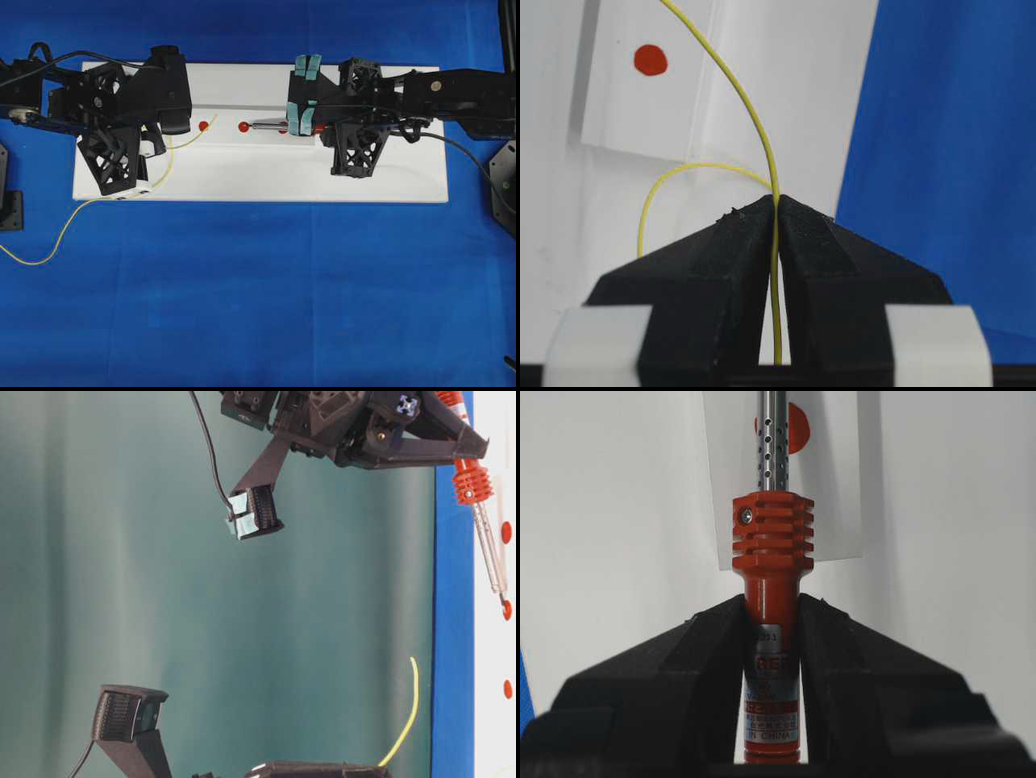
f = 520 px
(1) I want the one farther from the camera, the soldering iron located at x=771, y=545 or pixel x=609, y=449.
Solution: Pixel x=609, y=449.
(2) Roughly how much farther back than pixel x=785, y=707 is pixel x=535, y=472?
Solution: Approximately 5 cm.
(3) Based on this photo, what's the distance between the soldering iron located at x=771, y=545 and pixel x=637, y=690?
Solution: Approximately 8 cm.
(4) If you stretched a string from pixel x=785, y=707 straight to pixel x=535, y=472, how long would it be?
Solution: Approximately 13 cm.
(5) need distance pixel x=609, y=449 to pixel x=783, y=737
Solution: Approximately 13 cm.
